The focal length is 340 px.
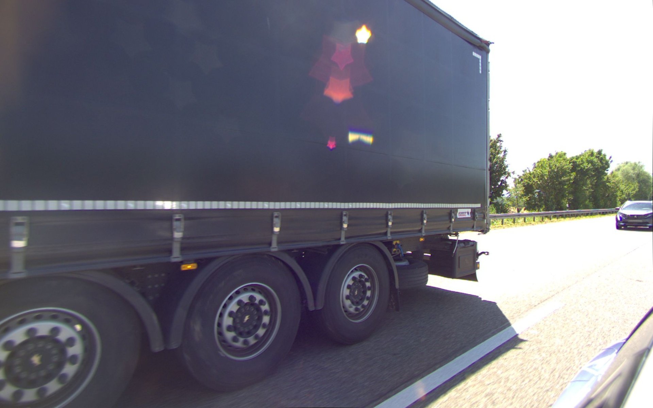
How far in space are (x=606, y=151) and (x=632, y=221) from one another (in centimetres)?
4346

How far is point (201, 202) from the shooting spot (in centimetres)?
229

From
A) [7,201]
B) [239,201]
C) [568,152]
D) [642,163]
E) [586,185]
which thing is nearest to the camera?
[7,201]

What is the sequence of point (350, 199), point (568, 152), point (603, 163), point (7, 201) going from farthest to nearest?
point (603, 163)
point (568, 152)
point (350, 199)
point (7, 201)

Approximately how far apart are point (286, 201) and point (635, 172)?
10531cm

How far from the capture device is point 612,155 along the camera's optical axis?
5365cm

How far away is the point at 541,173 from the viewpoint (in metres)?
40.2

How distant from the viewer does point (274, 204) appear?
8.69 ft

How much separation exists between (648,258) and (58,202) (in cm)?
1213

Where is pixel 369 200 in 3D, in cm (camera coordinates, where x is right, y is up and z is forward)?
(48, 0, 340)

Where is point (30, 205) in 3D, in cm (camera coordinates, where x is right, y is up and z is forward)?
(-150, -3, 174)

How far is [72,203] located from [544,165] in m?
51.0

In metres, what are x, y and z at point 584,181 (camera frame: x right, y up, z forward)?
(35.49, 2.44, 45.62)

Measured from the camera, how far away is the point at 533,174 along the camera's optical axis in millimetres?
39605

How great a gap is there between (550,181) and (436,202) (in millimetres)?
43734

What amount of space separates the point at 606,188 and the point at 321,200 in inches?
2910

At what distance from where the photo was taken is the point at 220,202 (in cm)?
238

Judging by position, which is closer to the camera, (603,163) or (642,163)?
(603,163)

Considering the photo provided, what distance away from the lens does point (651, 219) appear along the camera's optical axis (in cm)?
1820

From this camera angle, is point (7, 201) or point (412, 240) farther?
point (412, 240)

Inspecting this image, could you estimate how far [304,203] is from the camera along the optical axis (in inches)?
112

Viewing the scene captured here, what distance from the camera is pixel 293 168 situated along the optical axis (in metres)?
2.89

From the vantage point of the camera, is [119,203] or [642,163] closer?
[119,203]
